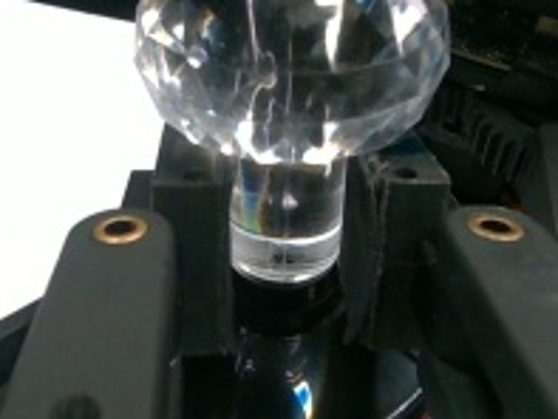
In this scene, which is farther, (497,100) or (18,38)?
(18,38)

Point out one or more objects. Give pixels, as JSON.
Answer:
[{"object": "clear faceted crystal knob", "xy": [293, 38]}]

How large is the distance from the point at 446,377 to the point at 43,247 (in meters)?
0.20

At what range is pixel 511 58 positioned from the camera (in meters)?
0.12

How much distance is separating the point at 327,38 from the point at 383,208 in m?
0.02

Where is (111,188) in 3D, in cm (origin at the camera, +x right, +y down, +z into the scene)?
(-7.9, -1.0, 28.5)

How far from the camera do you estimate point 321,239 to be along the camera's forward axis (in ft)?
0.31

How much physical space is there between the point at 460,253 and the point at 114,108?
302 mm

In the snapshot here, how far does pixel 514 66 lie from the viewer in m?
0.12

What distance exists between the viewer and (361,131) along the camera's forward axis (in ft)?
0.26

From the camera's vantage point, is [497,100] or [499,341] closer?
[499,341]

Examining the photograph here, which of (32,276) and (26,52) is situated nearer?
(32,276)

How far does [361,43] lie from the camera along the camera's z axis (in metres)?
0.07

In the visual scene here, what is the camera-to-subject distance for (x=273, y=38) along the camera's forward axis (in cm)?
7.3

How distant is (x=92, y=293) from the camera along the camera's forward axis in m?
0.06

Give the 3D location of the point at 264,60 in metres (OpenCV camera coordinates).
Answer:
(-0.002, -0.018, 0.074)

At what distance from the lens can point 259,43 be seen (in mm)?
74

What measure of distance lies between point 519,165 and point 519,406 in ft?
0.25
